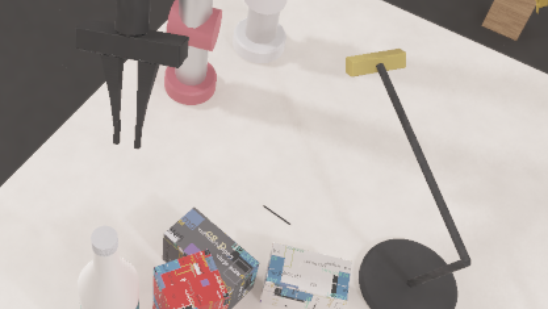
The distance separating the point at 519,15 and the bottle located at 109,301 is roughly 2.2 m.
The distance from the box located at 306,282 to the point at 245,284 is 0.1 m.
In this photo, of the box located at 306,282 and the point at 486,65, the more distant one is the point at 486,65.
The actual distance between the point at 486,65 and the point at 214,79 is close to 0.6 m.
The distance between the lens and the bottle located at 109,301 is 0.9 m.
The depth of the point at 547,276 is 1.2 m.
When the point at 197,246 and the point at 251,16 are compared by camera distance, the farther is the point at 251,16.
